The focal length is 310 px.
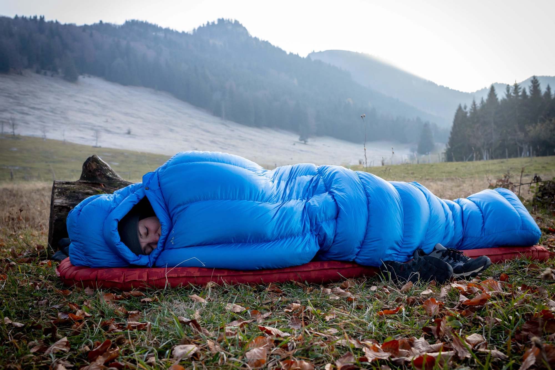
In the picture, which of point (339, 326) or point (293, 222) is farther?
point (293, 222)

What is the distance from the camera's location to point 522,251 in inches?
129

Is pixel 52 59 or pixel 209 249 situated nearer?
pixel 209 249

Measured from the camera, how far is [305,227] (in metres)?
2.87

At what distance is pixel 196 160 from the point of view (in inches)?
121

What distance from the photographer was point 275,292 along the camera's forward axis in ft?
8.89

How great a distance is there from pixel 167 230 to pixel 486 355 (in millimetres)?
2509

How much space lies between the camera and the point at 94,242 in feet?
9.32

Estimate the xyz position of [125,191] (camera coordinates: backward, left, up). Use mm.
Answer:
(-3139, 1544, -62)

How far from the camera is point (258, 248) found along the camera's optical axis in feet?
9.06

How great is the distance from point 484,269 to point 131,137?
4632 centimetres

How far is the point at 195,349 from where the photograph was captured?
1.68 metres

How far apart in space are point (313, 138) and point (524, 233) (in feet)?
192

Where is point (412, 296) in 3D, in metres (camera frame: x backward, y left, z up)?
(-2.29, -1.00, -0.83)

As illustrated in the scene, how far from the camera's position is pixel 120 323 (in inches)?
82.4

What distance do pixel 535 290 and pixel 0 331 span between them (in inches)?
148

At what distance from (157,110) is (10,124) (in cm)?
2701

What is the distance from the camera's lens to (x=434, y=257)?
276 cm

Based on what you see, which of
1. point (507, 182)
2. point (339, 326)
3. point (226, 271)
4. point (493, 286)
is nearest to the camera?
point (339, 326)

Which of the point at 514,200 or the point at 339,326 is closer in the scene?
the point at 339,326

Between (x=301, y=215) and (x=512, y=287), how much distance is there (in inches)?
67.3

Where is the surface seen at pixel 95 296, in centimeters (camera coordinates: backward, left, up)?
(-263, 155, -95)

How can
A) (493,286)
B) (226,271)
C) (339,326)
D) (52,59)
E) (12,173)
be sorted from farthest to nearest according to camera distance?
(52,59) → (12,173) → (226,271) → (493,286) → (339,326)
